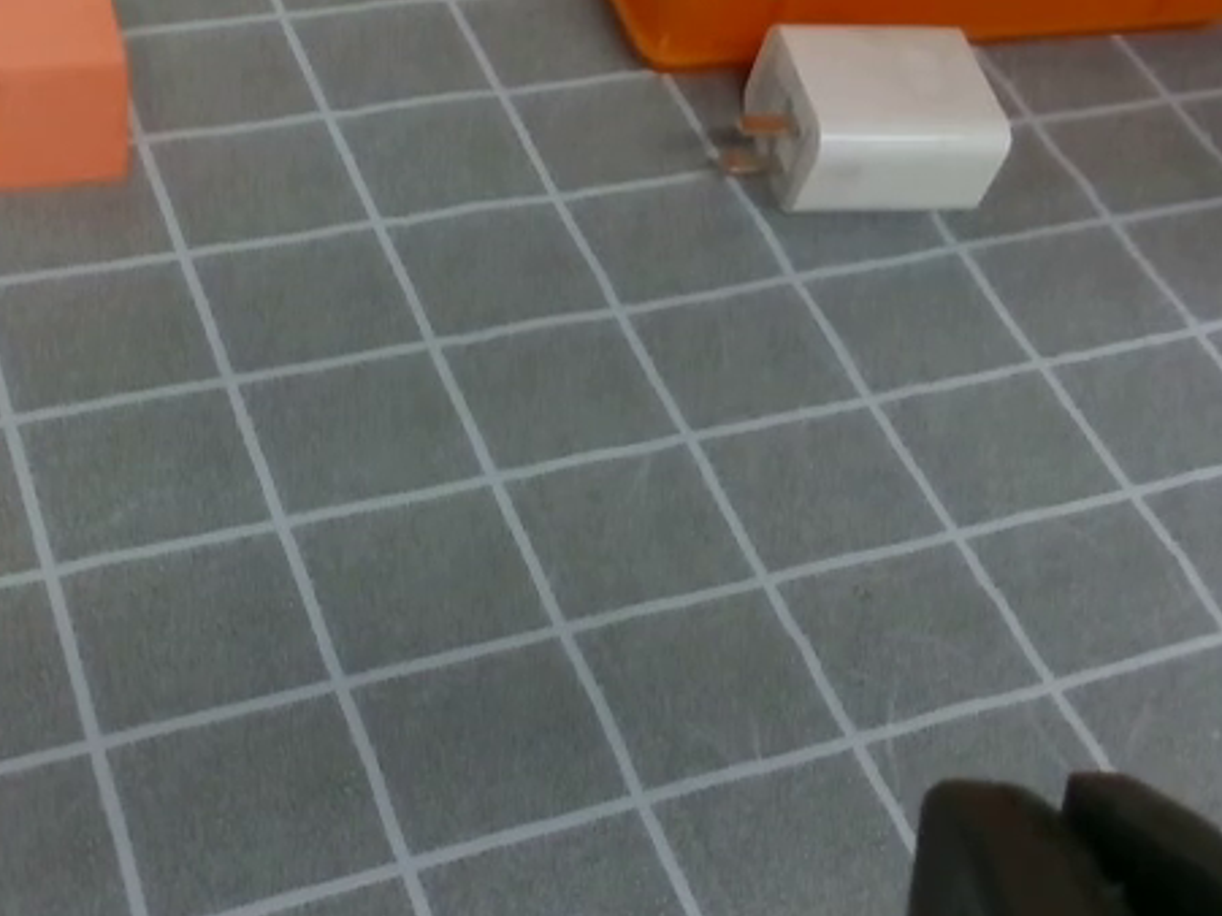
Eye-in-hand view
Query: Slicing the image top to bottom at a point between the white adapter and the orange cube located at x=44, y=82, would the orange cube located at x=44, y=82 be in the left or right half?
(A) right (B) left
Result: (B)
Query: Suppose a caption reads 'the orange cube located at x=44, y=82 appears on the right side of the white adapter'. Is the caption correct?
(A) yes (B) no
Result: (B)
